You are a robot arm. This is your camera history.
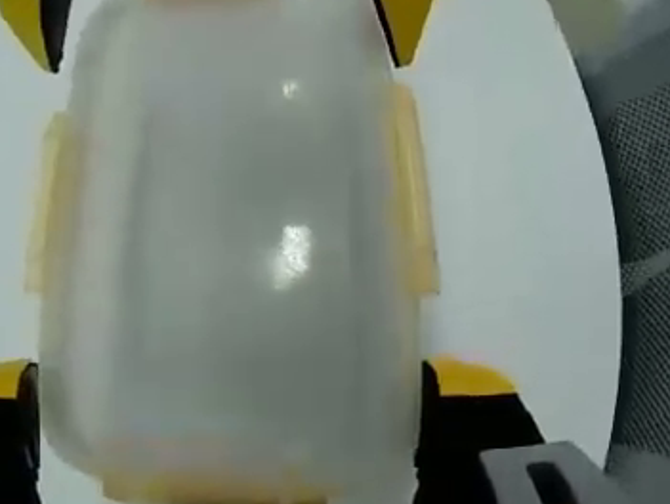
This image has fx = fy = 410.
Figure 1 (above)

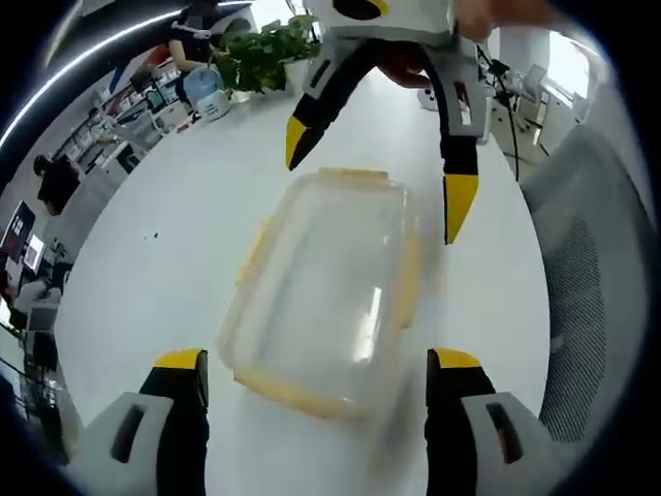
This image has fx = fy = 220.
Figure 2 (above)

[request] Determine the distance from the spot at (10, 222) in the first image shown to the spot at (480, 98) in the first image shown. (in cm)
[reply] Approx. 26.1 centimetres.
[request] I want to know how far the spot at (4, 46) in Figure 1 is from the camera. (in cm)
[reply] Approx. 17.9 centimetres.
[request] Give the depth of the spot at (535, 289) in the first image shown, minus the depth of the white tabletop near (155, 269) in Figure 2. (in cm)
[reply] -8.5 centimetres.
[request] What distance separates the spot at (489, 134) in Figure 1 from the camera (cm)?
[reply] Approx. 19.2 centimetres.
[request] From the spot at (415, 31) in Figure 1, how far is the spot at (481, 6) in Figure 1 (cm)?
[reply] Approx. 14.2 centimetres.
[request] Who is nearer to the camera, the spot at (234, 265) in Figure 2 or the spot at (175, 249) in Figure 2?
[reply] The spot at (234, 265) in Figure 2.
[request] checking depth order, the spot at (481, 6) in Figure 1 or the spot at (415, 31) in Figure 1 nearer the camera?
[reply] The spot at (415, 31) in Figure 1.
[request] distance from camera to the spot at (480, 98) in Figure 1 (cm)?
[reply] Approx. 19.5 centimetres.
